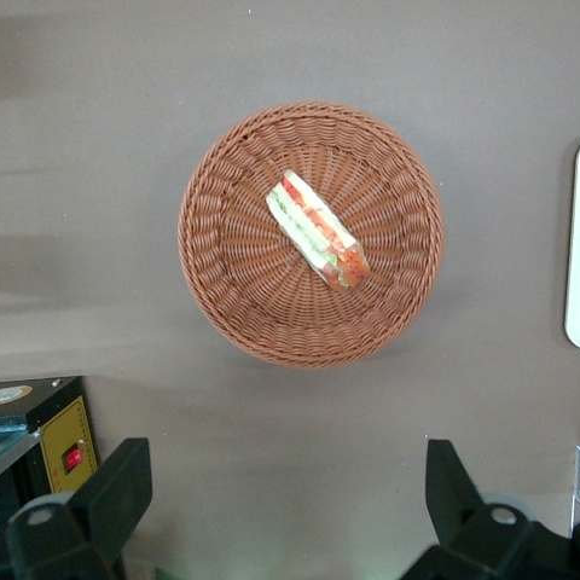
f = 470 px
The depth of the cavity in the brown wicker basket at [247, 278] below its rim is 4 centimetres.
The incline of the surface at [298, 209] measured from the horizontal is 51 deg.
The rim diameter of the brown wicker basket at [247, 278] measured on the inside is 28 centimetres.
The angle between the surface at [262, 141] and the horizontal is 56 deg.
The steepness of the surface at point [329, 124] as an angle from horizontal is 58 deg.
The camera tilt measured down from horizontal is 79 deg.
